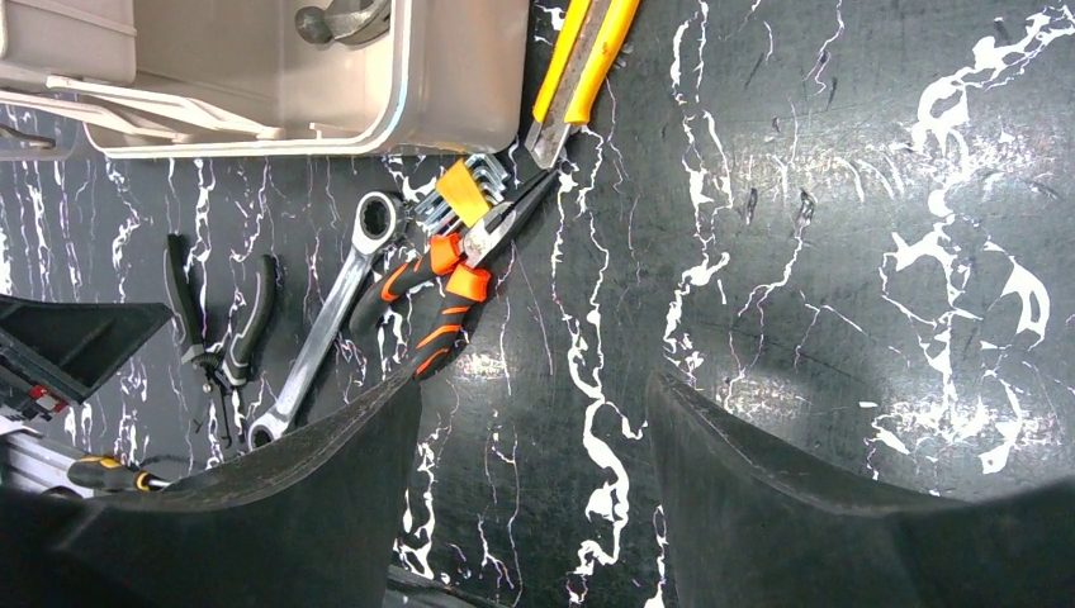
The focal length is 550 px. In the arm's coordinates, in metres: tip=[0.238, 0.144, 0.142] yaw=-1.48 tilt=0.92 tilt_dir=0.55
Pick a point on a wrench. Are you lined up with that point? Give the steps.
Wrench: pixel (378, 218)
Spot straight below the gripper: (656, 326)
Offset right in the image ≈ -0.175 m
Offset up in the image ≈ 0.059 m
Image right, in the arm's axes = (cos(yaw), sin(yaw)) = (cos(-1.48), sin(-1.48)) = (0.091, -0.996)
Image up, in the arm's axes = (-sin(yaw), cos(yaw)) = (0.996, 0.091)
Move = offset right × image right + offset up × image up = -0.175 × (0.091, -0.996) + 0.059 × (0.996, 0.091) = (0.043, 0.180) m
Goal = tip + move = (0.238, 0.144) + (0.043, 0.180) = (0.281, 0.324) m
Distance to move = √(0.043² + 0.180²) = 0.185 m
Lined up (within 0.02 m)? 0.185 ≥ 0.02, so no
